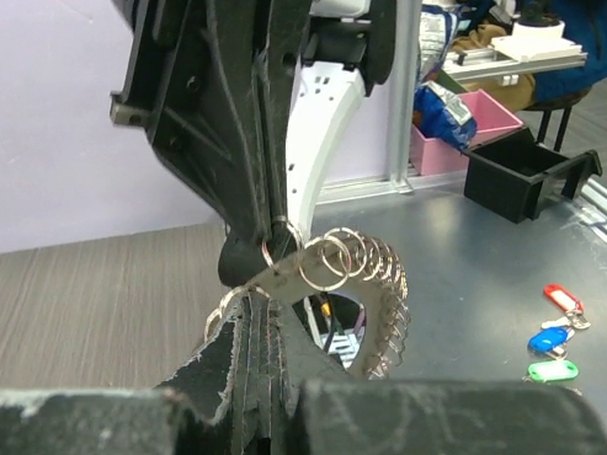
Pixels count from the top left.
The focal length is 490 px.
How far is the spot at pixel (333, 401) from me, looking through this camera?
I'd say 34 millimetres.
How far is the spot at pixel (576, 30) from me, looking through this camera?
I'd say 1330 millimetres.
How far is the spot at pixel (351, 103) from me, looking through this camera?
I'd say 515 millimetres.
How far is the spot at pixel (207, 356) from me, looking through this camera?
I'd say 92 millimetres.
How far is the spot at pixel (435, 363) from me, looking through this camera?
I'd say 517 millimetres.
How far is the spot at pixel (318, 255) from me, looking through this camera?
I'd say 205 millimetres.
